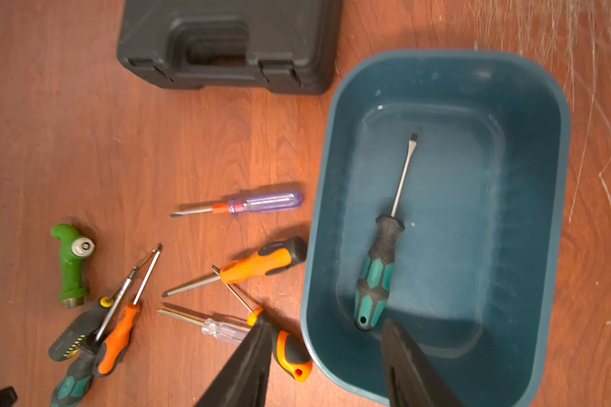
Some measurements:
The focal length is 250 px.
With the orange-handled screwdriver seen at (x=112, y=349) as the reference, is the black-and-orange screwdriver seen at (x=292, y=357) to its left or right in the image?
right
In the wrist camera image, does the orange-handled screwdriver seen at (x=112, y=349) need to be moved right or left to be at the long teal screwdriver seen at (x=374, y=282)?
right
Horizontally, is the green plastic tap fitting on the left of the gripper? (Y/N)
Y
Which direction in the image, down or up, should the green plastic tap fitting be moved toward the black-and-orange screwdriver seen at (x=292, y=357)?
down
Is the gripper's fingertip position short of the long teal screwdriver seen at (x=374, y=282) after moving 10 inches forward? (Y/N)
N
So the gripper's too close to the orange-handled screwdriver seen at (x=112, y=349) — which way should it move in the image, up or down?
up
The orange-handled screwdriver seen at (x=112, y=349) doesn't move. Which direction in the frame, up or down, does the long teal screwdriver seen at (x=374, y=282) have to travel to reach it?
down
